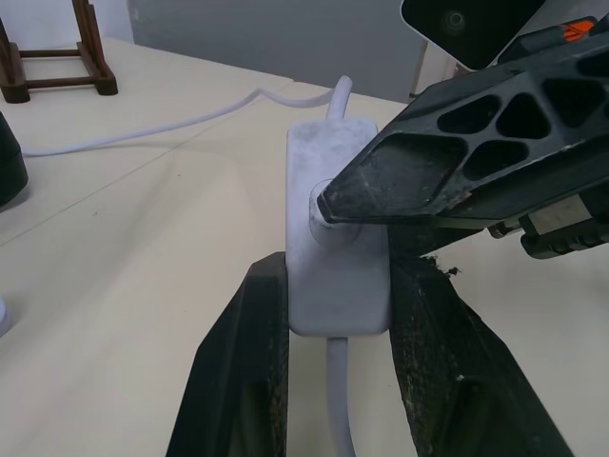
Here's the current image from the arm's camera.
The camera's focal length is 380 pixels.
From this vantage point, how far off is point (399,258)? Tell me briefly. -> Point (399,258) is at a depth of 9 cm.
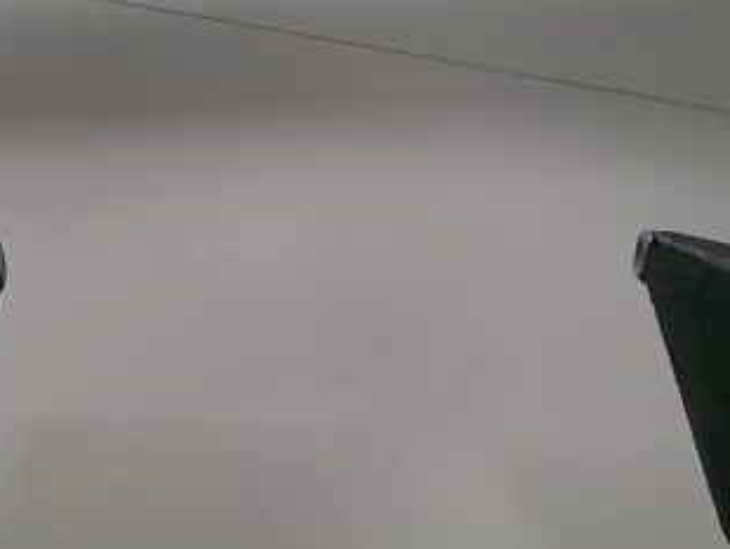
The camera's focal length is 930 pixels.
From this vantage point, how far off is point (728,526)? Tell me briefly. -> Point (728,526) is at a depth of 9 cm.
